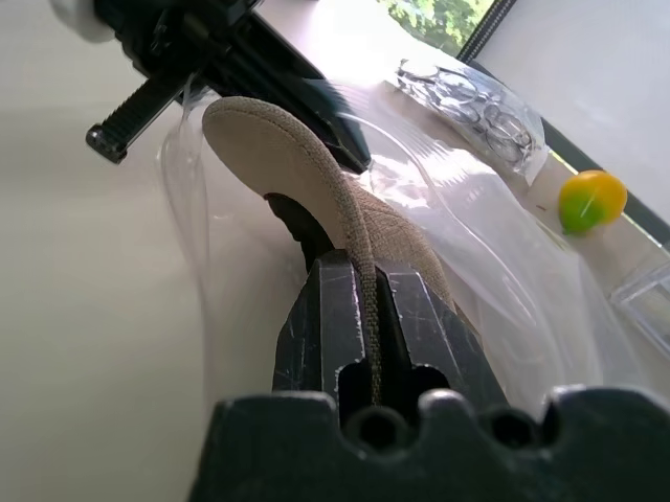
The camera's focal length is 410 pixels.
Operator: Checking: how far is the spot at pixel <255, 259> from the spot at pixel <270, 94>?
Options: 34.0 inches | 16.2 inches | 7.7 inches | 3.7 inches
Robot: 3.7 inches
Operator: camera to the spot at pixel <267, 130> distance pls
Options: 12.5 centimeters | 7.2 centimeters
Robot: 12.5 centimeters
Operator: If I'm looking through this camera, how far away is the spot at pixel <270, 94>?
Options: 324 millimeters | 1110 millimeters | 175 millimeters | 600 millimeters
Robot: 175 millimeters
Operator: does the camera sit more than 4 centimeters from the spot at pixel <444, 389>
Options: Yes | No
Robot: Yes
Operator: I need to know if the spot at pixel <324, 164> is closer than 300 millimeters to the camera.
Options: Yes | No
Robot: Yes
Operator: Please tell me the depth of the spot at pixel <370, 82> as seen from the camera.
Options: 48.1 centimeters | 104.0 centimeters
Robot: 48.1 centimeters
